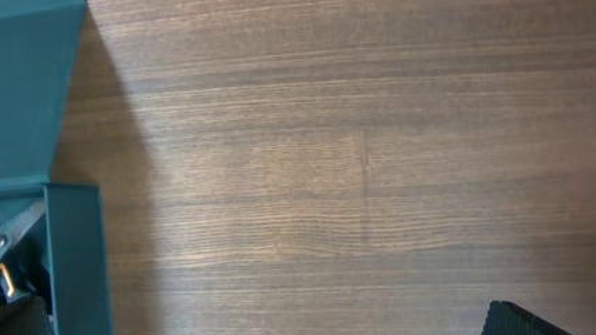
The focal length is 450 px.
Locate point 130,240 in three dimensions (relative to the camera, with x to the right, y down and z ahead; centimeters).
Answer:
(-14.4, 6.3, 37.7)

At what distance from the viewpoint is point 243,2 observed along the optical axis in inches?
15.33

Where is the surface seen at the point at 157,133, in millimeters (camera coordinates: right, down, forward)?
(-122, -30, 383)

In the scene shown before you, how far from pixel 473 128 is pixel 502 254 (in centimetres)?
10.5

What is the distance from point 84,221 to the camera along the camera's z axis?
348mm

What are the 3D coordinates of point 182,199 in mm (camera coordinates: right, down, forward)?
(-99, 27, 379)

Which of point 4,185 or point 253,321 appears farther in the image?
point 253,321

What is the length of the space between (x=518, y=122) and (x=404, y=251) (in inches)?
5.61

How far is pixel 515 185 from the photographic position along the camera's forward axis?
0.378 m

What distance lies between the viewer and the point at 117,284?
375 millimetres

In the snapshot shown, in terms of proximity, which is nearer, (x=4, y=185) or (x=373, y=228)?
(x=4, y=185)

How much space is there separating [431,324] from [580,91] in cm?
22.8

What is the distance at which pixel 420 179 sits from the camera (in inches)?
14.91

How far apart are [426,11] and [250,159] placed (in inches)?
7.76

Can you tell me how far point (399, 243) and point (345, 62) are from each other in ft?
0.519

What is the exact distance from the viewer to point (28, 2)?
391mm

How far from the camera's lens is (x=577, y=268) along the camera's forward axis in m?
0.374

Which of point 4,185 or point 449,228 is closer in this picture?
point 4,185

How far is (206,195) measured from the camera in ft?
1.244

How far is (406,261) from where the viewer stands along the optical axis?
375 millimetres

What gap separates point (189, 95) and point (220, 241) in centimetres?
12.9
